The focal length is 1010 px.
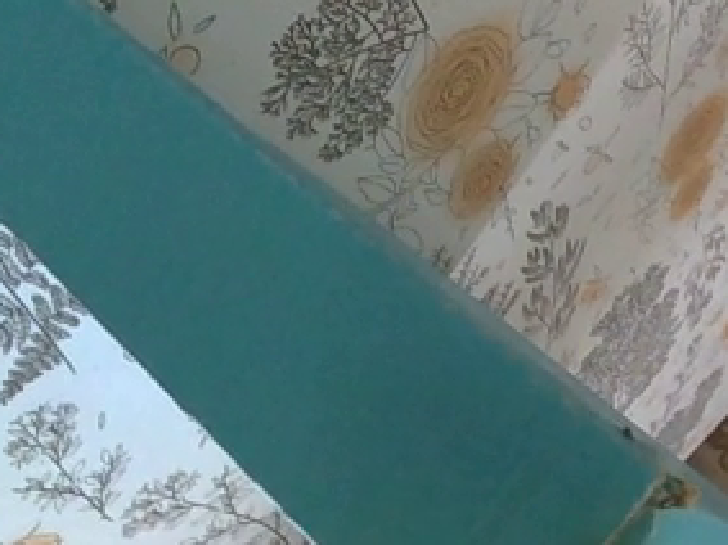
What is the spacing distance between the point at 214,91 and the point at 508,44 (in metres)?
0.094

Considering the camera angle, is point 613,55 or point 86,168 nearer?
point 86,168

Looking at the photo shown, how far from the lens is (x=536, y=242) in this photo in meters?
0.358

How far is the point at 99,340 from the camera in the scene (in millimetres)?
231

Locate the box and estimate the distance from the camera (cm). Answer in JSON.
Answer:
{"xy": [266, 299], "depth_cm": 11.3}

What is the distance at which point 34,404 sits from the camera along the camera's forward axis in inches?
9.03

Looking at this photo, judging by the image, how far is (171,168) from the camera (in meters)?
0.123

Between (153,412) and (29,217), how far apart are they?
136mm

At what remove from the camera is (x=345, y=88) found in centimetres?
23.5

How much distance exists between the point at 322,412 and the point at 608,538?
33mm

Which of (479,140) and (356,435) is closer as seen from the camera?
(356,435)

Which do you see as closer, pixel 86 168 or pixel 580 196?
pixel 86 168

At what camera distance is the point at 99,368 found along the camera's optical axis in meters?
0.237

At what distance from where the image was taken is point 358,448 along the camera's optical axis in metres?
0.103

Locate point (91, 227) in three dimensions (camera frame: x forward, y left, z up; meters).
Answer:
(0.127, 0.032, 0.005)

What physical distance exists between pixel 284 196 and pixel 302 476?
3.1 centimetres

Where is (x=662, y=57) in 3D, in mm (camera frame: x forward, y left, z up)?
(338, -103, 74)

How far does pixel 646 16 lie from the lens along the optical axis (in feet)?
1.025
